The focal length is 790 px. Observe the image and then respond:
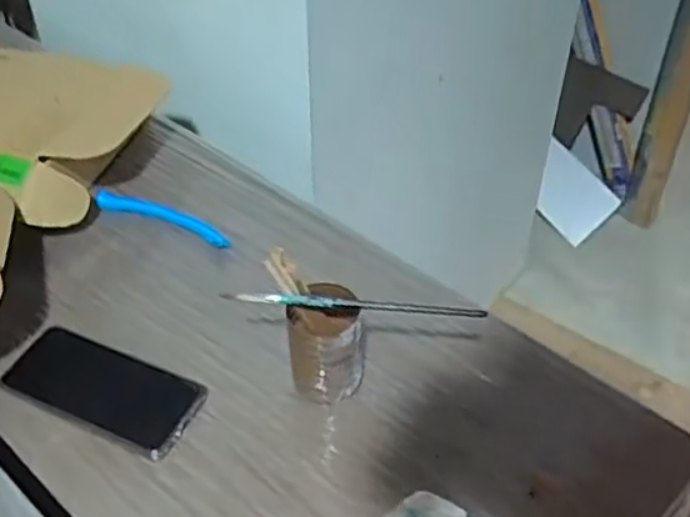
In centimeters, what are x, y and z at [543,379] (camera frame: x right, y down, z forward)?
(17.3, 10.6, 70.1)

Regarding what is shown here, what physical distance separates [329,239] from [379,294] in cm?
7.7

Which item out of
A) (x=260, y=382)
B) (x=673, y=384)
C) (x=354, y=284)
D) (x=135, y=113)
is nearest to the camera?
(x=260, y=382)

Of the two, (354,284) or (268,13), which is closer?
(354,284)

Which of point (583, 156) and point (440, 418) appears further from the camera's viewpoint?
point (583, 156)

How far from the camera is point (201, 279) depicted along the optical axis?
2.567 feet

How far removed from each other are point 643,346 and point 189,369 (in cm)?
126.0

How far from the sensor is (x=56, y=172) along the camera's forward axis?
2.636ft

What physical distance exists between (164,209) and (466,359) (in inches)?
14.36

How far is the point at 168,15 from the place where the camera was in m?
1.212

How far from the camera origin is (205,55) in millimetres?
1293

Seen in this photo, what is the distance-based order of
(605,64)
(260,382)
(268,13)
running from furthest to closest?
1. (605,64)
2. (268,13)
3. (260,382)

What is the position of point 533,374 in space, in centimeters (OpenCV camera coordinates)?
(16.6, 10.2, 70.5)

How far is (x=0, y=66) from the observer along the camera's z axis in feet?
3.081

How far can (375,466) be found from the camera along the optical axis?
2.064 ft

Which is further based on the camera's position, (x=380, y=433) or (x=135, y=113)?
(x=135, y=113)

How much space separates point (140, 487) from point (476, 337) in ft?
1.054

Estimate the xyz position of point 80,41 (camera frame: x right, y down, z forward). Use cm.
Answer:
(-43.4, -35.6, 128.9)

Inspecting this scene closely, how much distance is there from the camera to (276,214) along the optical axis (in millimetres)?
834

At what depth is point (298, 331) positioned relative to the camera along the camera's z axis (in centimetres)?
65.3

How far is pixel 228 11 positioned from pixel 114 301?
1.976 feet

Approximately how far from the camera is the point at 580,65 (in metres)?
1.814

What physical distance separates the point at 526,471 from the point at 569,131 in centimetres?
145.9
